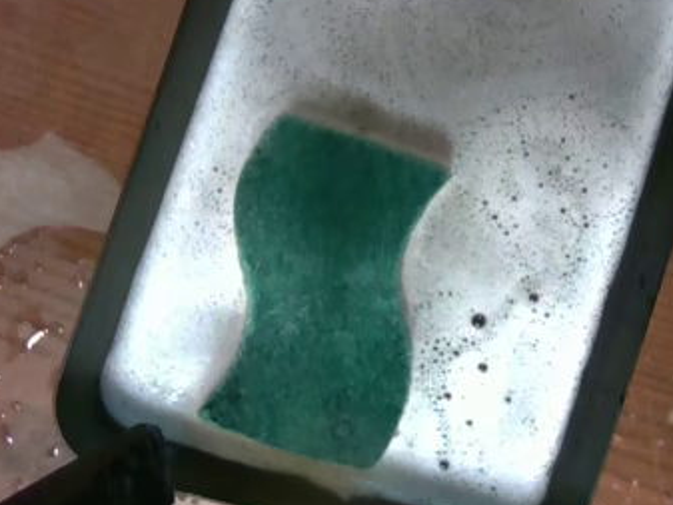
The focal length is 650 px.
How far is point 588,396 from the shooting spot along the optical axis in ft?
0.802

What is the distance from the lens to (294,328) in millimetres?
250

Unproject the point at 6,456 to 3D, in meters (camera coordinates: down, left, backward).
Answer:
(0.077, 0.122, -0.267)

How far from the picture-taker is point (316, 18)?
245mm

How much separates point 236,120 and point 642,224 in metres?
0.162

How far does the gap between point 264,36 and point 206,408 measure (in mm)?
139

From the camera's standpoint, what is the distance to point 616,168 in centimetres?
24.4

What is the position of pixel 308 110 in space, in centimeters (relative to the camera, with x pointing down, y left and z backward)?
(-5.3, 1.0, -24.7)

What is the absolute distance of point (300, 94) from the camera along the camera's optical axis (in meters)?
0.247

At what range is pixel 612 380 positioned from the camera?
239 mm

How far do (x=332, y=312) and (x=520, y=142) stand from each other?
9.8cm

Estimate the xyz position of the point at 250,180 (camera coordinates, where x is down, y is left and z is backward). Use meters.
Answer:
(-0.027, 0.031, -0.248)

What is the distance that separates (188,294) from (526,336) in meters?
0.129

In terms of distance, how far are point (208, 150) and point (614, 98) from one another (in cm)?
15.8

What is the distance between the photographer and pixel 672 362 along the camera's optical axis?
26.0 cm

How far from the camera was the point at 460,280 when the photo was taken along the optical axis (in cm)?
24.8

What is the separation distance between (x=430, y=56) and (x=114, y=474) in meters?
0.200

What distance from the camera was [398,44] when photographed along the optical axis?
0.805 feet
